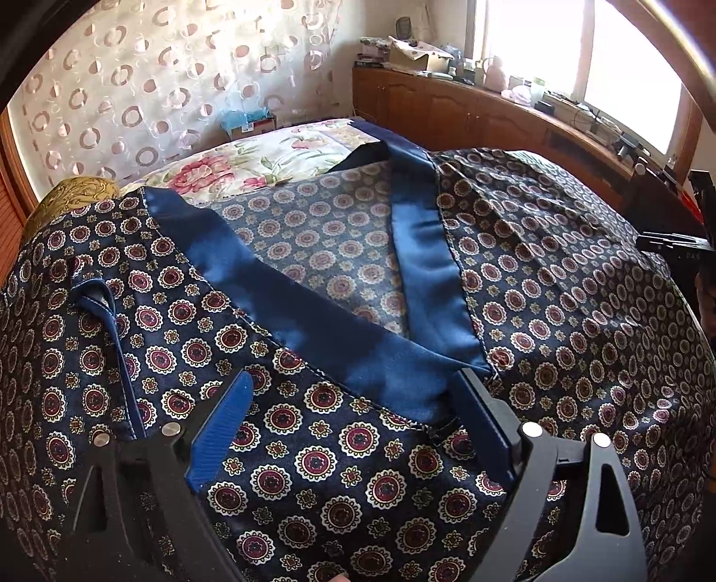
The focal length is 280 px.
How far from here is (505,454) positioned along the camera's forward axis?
59 mm

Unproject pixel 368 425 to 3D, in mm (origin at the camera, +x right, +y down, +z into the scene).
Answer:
(7, 49, 102)

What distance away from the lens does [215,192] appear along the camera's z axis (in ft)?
2.33

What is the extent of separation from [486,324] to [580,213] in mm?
203

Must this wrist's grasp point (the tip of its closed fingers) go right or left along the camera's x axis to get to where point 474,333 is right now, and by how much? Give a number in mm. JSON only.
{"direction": "right", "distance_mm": 63}

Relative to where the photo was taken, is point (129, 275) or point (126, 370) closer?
point (126, 370)

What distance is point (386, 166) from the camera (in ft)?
0.71

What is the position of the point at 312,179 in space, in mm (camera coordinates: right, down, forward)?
(-32, -98, 207)

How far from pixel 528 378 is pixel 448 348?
4.6 centimetres

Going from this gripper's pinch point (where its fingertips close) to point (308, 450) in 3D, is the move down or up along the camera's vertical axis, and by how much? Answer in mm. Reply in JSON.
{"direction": "down", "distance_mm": 22}

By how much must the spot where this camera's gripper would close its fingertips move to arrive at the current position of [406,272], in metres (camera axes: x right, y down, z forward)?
(0.031, -0.051, 0.023)

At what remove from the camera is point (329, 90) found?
59.48 inches

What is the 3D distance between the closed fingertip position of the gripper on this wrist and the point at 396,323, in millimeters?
33

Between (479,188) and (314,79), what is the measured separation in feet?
6.13

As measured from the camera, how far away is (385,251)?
16.6 cm

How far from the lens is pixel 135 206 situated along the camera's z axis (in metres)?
0.13

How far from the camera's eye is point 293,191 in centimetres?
19.6

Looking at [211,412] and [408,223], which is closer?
[211,412]

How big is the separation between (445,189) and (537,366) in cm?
14.9

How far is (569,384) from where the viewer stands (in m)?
0.11

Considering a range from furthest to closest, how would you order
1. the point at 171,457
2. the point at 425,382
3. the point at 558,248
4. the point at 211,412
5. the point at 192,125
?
the point at 192,125 > the point at 558,248 > the point at 425,382 > the point at 211,412 > the point at 171,457

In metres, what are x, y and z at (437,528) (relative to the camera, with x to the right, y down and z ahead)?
(0.033, 0.086, 0.074)

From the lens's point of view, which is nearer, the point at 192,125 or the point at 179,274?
the point at 179,274

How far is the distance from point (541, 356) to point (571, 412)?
0.04 m

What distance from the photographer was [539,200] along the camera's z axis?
0.21m

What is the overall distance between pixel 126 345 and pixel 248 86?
186.7cm

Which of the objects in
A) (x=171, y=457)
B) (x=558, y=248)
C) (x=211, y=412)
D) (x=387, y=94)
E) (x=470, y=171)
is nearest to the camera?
(x=171, y=457)
